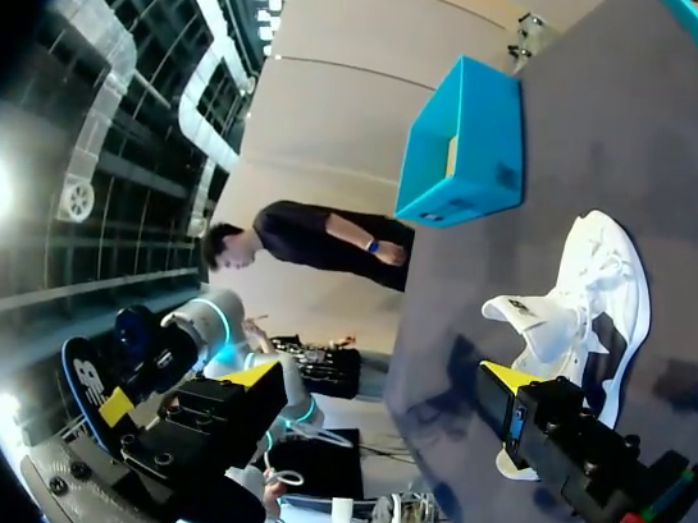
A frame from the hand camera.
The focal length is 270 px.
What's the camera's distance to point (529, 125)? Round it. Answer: Roughly 0.37 m.
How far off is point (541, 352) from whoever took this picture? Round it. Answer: Around 0.14 m.
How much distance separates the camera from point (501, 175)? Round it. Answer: Roughly 0.38 m from the viewpoint.
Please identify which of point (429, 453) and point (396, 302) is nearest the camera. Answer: It looks like point (429, 453) is nearer.
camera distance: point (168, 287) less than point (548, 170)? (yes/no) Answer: No
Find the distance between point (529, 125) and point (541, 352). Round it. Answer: Estimated: 0.44 m.
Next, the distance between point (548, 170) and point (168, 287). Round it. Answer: Looks like 7.07 m.
